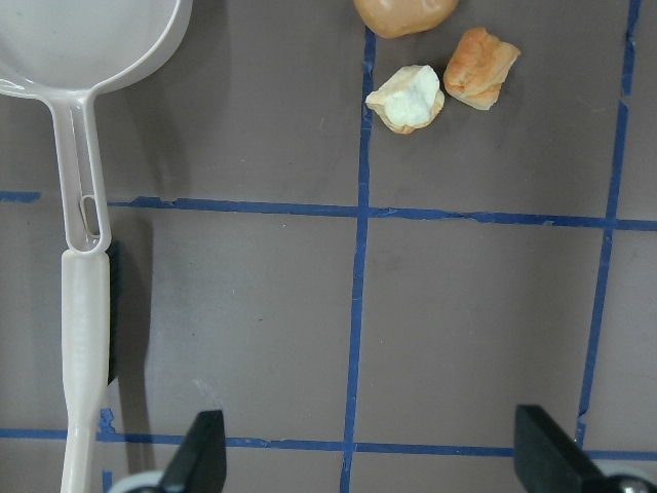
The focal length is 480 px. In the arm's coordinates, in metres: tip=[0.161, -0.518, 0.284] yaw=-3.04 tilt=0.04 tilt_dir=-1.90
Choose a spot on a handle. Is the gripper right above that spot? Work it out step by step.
Handle: at (85, 272)
Where the gripper would land: (339, 283)
Offset right in the picture ≈ -0.216 m
Offset up in the picture ≈ 0.023 m
Picture right, in the arm's axes = (cos(yaw), sin(yaw)) = (cos(-3.04), sin(-3.04)) = (-0.995, -0.101)
Picture up, in the arm's axes = (-sin(yaw), cos(yaw)) = (0.101, -0.995)
Move = offset right × picture right + offset up × picture up = -0.216 × (-0.995, -0.101) + 0.023 × (0.101, -0.995) = (0.217, -0.001) m
Goal = tip + move = (0.161, -0.518) + (0.217, -0.001) = (0.378, -0.519) m
Length of the move = √(0.217² + (-0.001)²) = 0.217 m
Lined up (within 0.02 m)? 0.217 ≥ 0.02, so no
